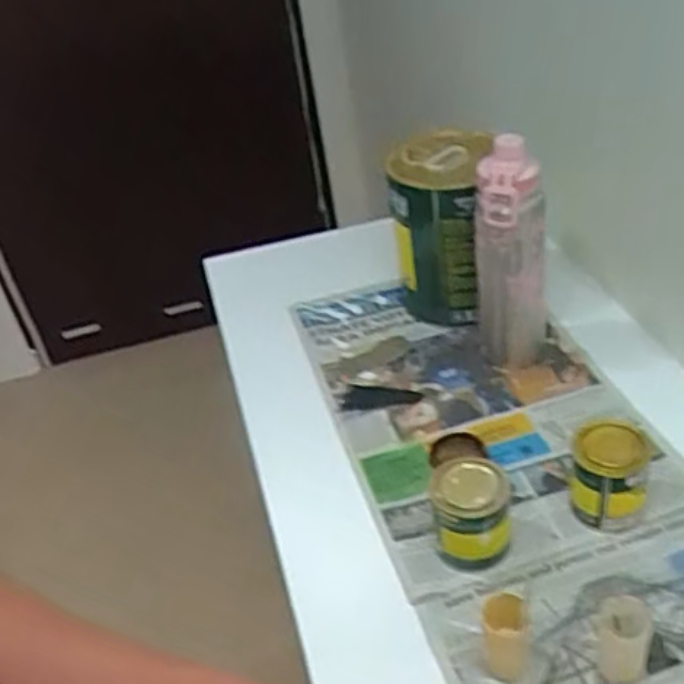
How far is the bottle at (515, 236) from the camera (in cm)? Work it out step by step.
Edge pixels: (506, 132), (512, 367)
True span: about 26.7 cm
Span in the image = sqrt((512 - 506)^2 + (367 - 132)^2) = 235 px
Focal length: about 820 px
Distance = focal length * true span / span in the image = 820 * 26.7 / 235 = 93.2 cm
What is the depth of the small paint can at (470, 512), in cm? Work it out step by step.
Edge pixels: (470, 456), (470, 568)
True span: about 10.4 cm
Span in the image = 568 - 456 = 112 px
Distance = focal length * true span / span in the image = 820 * 10.4 / 112 = 76.1 cm
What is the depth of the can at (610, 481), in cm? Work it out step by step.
Edge pixels: (611, 419), (611, 528)
True span: about 10.4 cm
Span in the image = 528 - 419 = 109 px
Distance = focal length * true span / span in the image = 820 * 10.4 / 109 = 78.2 cm
